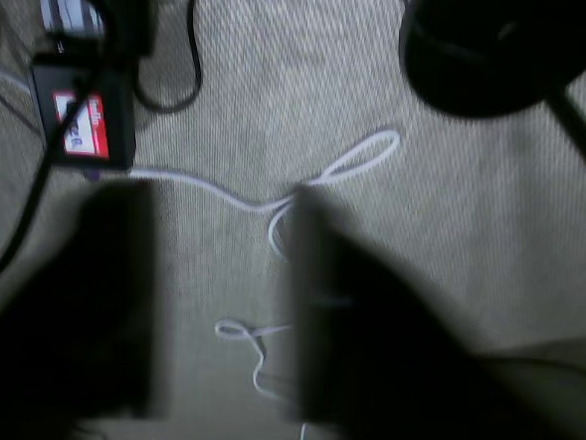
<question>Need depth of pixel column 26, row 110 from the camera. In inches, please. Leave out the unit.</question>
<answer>25.6</answer>
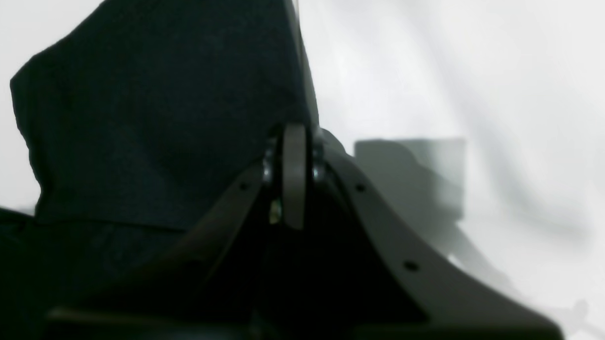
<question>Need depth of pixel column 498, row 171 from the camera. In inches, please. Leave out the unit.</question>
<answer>4.0</answer>
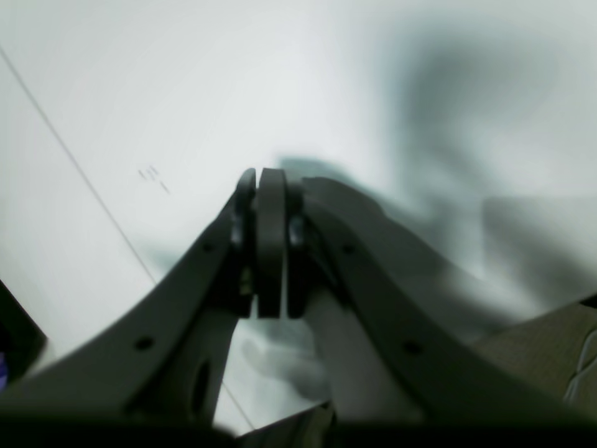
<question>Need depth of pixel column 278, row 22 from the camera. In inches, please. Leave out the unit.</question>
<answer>4.4</answer>
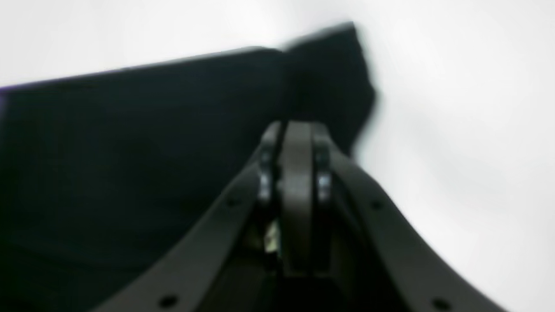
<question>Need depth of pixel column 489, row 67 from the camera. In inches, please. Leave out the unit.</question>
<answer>7.5</answer>
